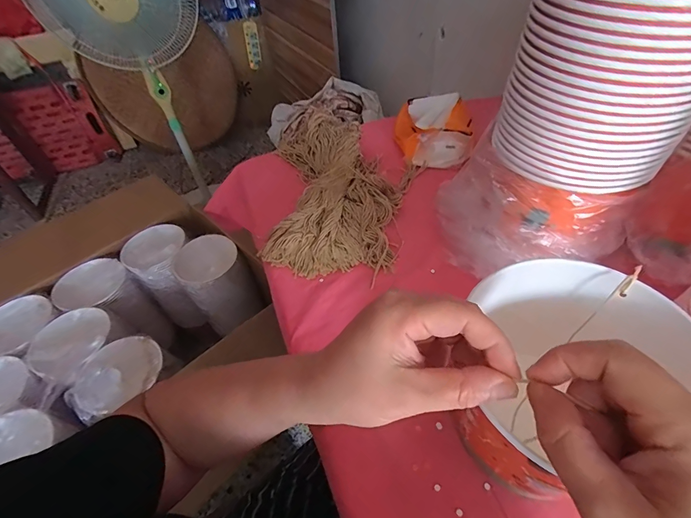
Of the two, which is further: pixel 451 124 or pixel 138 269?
pixel 138 269

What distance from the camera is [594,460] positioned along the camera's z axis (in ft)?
0.439

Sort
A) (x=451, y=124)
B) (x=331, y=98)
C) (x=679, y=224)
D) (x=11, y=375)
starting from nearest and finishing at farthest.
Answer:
1. (x=679, y=224)
2. (x=451, y=124)
3. (x=11, y=375)
4. (x=331, y=98)

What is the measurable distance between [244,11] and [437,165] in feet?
6.661

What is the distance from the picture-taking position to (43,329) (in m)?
0.810

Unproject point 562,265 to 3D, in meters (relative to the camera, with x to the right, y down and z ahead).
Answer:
(0.175, 0.005, 0.279)

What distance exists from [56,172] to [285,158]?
7.380 feet

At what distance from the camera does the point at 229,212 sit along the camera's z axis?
69.7cm

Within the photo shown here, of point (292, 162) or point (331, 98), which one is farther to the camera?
point (331, 98)

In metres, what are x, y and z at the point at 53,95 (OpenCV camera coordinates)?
(-1.485, -0.835, 1.861)

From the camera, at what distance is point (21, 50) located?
5.920 ft

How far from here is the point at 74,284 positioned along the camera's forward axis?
88.4 cm

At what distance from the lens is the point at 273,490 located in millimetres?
473

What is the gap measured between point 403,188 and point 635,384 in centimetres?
46.0

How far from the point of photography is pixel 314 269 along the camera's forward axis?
0.459 meters

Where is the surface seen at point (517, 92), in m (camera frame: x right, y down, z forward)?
(0.172, -0.165, 0.350)

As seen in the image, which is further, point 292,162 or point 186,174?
point 186,174

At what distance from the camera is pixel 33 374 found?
2.447 feet

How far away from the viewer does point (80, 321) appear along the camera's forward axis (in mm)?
817

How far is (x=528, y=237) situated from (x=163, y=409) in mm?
396

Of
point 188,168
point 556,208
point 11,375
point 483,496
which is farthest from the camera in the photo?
point 188,168

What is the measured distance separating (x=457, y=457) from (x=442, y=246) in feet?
0.798

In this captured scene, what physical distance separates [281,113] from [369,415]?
1226mm
